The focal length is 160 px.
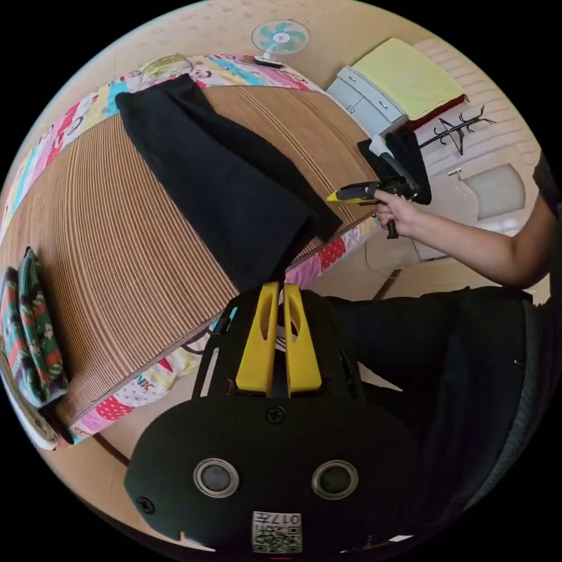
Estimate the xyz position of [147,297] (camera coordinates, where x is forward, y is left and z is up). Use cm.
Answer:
(28.5, 30.1, -2.4)

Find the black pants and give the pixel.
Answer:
(216,175)

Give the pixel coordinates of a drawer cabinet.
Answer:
[366,99]

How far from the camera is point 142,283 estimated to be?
0.283 metres

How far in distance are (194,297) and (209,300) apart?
35 millimetres

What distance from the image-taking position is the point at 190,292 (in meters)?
0.328

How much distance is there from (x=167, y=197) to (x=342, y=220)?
0.547 metres

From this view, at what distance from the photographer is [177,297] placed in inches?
12.32

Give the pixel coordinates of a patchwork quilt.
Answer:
(328, 254)

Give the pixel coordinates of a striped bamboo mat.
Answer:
(105, 234)

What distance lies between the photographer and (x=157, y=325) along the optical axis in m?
0.288

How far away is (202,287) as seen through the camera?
1.121 ft

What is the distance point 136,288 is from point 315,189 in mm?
591

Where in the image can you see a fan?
[280,38]

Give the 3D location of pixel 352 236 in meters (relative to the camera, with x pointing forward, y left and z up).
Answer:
(0.572, -0.254, 0.187)

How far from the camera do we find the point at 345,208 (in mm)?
565

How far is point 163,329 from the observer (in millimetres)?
295

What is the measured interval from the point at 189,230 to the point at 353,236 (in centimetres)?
53.8

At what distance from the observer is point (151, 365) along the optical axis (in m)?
0.272
